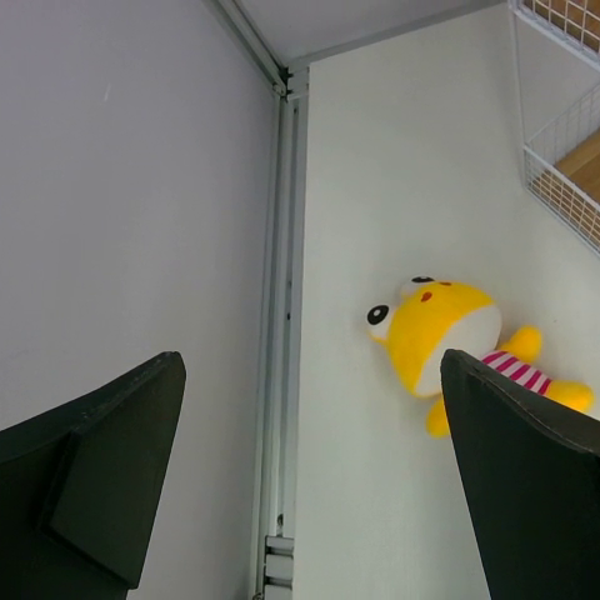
The yellow toy seen at (441, 315) sits 30 cm from the gripper's fingertips.
